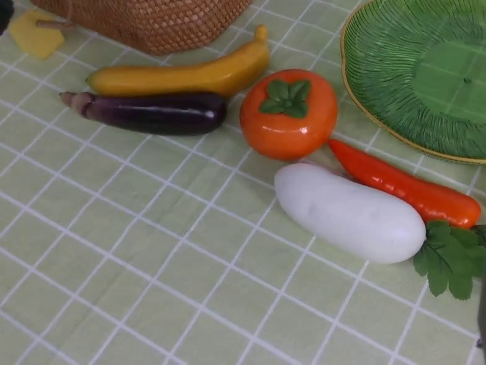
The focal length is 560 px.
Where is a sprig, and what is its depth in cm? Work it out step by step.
Location: (448, 256)
Edges: (468, 298), (474, 226)
Apparent span = sqrt((474 - 468)^2 + (298 - 226)^2) = 72 px
Actual span ≈ 5.4 cm
Distance = focal length * actual span / apparent span = 560 * 5.4 / 72 = 42.0 cm
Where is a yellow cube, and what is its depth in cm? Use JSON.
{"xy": [35, 34], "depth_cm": 59.4}
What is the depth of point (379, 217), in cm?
41.1
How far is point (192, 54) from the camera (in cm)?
59.8
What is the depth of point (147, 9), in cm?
53.7
